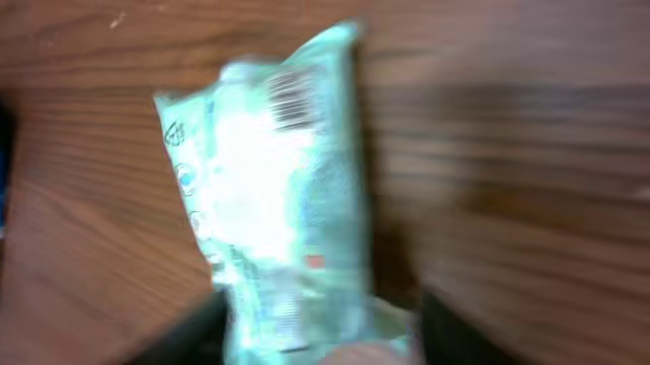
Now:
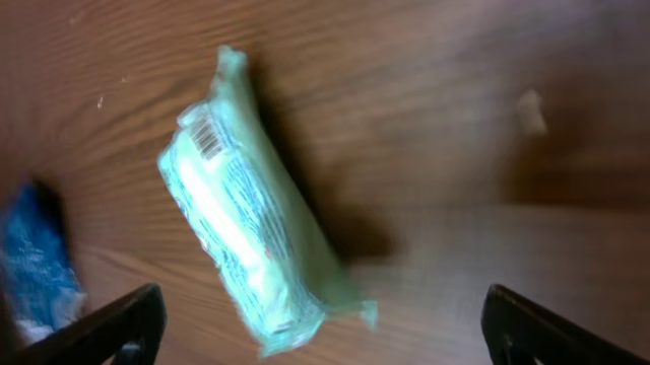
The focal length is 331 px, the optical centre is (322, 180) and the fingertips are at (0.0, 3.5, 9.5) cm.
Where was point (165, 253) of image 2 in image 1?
[142, 221]
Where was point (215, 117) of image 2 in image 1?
[306, 87]
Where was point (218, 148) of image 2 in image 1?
[305, 124]
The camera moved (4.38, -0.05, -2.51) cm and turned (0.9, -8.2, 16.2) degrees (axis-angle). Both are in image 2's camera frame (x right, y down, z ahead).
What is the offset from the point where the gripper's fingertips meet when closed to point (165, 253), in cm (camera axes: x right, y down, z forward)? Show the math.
In image 1: (142, 221)
Lens distortion: small
With the camera's turn undone = (142, 221) rotated by (-0.9, 8.2, -16.2) degrees = (216, 263)
Disparity in x = 216 − 165 = 51 px
Pixels from centre = 216 − 322 = -106 px
Depth = (focal length × move right − pixels from centre × move ahead) ÷ disparity = (331 × 4.38 − (-106) × (-2.51)) ÷ 51 = (1449.78 − 266.06) ÷ 51 = 1183.72 ÷ 51 = 23.2 cm
Right of the camera ≈ -11.1 cm
Down from the camera ≈ 5.2 cm
From the fingertips = (right, down, depth) − fingertips = (-11.1, 5.2, 23.2) − (0.0, 3.5, 9.5) = (-11.1, 1.7, 13.7) cm
Is that point where the fingertips would close? no
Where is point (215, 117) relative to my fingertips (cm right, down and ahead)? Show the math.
In image 1: (306, 87)
Lens distortion: small
With the camera's turn undone = (306, 87) rotated by (-0.9, 8.2, -16.2) degrees = (328, 94)
Disparity in x = 328 − 215 = 113 px
Pixels from centre = 328 − 322 = 6 px
Depth = (focal length × move right − pixels from centre × move ahead) ÷ disparity = (331 × 4.38 − 6 × (-2.51)) ÷ 113 = (1449.78 − (-15.06)) ÷ 113 = 1464.84 ÷ 113 = 13.0 cm
Right of the camera = (x − centre x) × depth ÷ focal length = (215 − 322) × 13.0 ÷ 331 = -4.2 cm
Down from the camera = (y − centre y) × depth ÷ focal length = (117 − 180) × 13.0 ÷ 331 = -2.5 cm
From the fingertips = (right, down, depth) − fingertips = (-4.2, -2.5, 13.0) − (0.0, 3.5, 9.5) = (-4.2, -6.0, 3.5) cm
Is that point where the fingertips would close? no
